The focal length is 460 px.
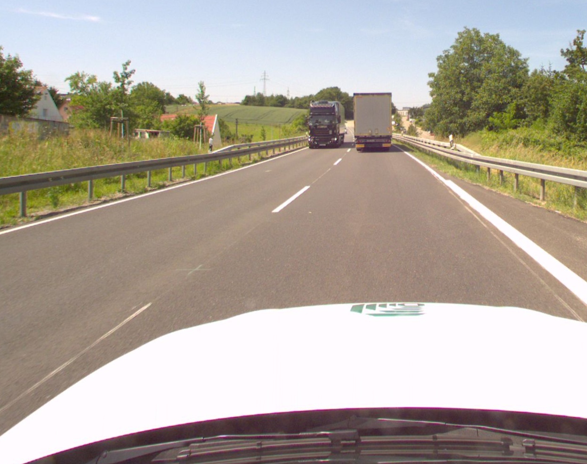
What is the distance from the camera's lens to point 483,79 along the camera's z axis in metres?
41.4

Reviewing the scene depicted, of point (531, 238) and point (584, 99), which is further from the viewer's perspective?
point (584, 99)

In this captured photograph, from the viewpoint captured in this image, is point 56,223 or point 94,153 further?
point 94,153

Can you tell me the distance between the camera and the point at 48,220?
992cm

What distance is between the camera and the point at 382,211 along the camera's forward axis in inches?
348

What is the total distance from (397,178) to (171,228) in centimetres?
799

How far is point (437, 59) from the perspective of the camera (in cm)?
4402

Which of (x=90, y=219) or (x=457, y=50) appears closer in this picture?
(x=90, y=219)

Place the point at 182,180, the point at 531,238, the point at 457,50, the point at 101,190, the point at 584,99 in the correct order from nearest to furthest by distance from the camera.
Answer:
the point at 531,238 → the point at 101,190 → the point at 182,180 → the point at 584,99 → the point at 457,50

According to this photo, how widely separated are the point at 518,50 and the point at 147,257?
4429 centimetres

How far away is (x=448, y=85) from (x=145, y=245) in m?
41.0

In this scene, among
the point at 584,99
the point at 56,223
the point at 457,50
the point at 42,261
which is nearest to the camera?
the point at 42,261

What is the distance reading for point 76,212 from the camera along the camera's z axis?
1057cm

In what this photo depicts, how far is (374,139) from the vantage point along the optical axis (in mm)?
32209

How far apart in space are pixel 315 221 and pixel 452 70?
38.9m

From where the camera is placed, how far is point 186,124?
63591 millimetres

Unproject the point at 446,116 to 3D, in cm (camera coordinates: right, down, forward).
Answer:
(1575, -1136, 4374)

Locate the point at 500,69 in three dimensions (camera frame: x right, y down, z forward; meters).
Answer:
(19.56, -14.74, 38.61)

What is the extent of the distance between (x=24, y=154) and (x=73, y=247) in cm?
767

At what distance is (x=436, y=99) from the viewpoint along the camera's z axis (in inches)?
1688

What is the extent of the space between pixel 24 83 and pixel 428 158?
85.7ft

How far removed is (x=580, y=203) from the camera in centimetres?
762

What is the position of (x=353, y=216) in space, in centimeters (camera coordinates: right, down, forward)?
(113, -27, 837)
